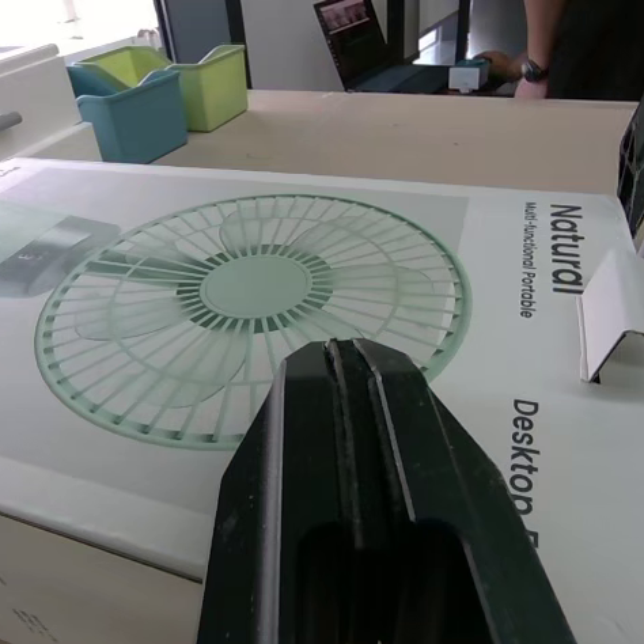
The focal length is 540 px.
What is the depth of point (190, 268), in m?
0.152
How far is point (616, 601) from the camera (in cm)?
7.4
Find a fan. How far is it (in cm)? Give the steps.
Location: (167, 333)
Endpoints: (49, 385), (440, 245)
Size in the image = √((440 − 49)² + (385 − 245)²) = 415 px
Physical size ≈ 10.7 cm
Distance = focal length × physical size / size in the image = 540 × 10.7 / 415 = 13.9 cm
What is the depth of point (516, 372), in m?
0.111
